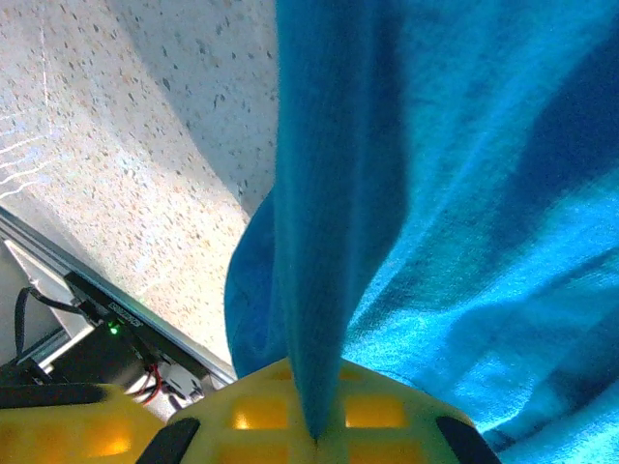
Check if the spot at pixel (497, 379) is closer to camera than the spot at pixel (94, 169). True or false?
True
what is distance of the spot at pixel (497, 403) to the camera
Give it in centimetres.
12.7
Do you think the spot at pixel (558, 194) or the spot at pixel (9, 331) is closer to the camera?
spot at pixel (558, 194)
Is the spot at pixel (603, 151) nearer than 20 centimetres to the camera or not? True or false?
True
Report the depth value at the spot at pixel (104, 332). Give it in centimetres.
33.2
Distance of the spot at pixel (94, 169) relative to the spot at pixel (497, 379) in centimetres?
22.6
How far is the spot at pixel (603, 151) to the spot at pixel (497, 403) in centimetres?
9.1
